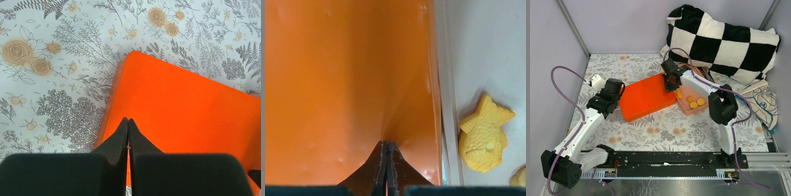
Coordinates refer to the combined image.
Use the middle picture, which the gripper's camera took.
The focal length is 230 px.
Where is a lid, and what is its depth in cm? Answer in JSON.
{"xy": [294, 77], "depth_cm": 14.6}
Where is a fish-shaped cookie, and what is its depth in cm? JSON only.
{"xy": [482, 138], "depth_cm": 17.6}
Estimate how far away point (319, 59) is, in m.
0.140
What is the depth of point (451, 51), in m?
0.167
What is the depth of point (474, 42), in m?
0.163
